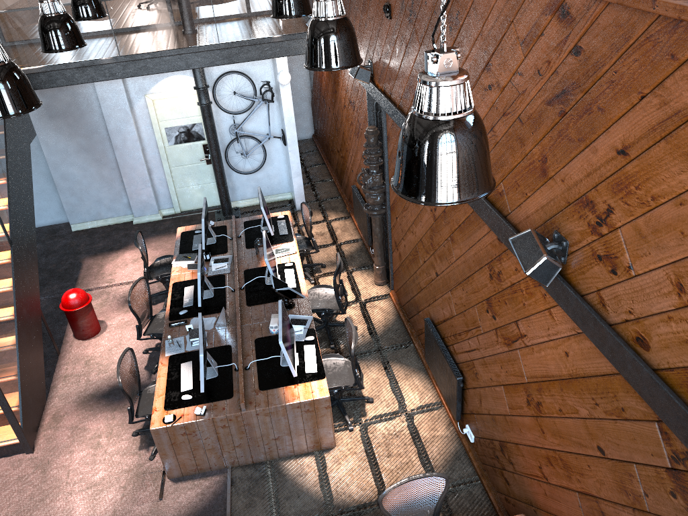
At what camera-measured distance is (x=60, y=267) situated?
388 inches

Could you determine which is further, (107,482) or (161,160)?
(161,160)

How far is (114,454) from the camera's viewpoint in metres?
6.39

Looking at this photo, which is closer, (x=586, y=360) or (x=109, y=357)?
(x=586, y=360)

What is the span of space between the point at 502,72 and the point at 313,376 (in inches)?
139

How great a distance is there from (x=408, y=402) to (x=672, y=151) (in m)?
4.74

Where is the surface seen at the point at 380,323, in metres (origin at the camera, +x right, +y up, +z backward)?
(0.49, -0.87, -7.94)

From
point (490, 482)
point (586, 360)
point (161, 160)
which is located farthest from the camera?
point (161, 160)

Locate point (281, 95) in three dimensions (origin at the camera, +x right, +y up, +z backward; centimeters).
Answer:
(-103, 268, -979)

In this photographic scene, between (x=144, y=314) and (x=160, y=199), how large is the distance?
4.09 m

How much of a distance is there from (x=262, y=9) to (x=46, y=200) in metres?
5.61

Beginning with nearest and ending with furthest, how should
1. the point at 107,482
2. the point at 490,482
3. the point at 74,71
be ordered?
the point at 490,482
the point at 107,482
the point at 74,71

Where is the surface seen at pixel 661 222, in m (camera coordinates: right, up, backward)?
(1.40, 0.16, -2.62)

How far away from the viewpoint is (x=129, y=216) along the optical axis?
11.0 metres

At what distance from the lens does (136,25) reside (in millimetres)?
8110

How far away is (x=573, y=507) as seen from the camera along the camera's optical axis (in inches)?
157

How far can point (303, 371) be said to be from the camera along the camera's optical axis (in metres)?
6.17

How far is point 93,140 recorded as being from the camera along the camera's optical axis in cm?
1023

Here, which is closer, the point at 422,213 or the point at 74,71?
the point at 422,213

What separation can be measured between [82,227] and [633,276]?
1016cm

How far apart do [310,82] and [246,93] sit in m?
3.37

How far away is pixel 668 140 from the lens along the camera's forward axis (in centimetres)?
249

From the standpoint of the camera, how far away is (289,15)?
6155 millimetres
